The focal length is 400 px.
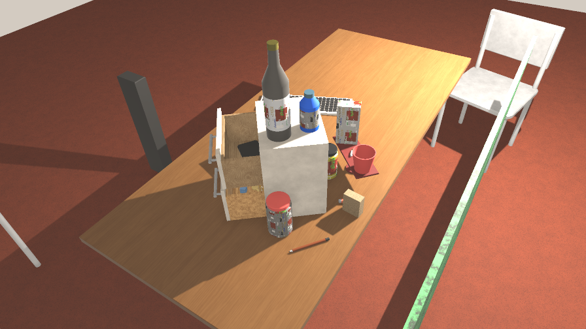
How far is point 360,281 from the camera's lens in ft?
6.800

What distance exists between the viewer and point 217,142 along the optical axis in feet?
4.048

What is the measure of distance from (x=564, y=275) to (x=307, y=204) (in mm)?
1560

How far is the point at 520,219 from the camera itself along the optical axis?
233.2 centimetres

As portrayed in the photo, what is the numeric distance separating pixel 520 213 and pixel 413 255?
0.739 metres

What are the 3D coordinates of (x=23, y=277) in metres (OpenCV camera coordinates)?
(-1.437, 0.606, 2.153)

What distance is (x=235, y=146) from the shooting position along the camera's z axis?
4.740ft

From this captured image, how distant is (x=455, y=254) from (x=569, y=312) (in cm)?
55.2

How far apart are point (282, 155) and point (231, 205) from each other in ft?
0.902

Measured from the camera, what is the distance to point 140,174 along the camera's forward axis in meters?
2.722

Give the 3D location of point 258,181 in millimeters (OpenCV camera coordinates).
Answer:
(-112, 53, 1286)

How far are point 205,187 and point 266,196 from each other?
1.050 feet

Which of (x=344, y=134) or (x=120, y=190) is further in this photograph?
(x=120, y=190)

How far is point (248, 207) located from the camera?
1.365 m

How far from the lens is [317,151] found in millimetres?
1219

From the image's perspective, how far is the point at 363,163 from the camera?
1394 millimetres

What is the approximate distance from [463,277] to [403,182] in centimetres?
71.6

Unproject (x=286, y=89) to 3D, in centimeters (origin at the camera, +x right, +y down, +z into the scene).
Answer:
(-1.9, -20.6, 110.8)

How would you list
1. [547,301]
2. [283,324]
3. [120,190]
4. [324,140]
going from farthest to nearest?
[120,190]
[547,301]
[324,140]
[283,324]

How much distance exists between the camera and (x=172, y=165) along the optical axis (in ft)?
5.338

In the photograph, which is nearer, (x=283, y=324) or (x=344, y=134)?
(x=283, y=324)

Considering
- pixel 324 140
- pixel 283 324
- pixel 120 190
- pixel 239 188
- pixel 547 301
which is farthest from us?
pixel 120 190
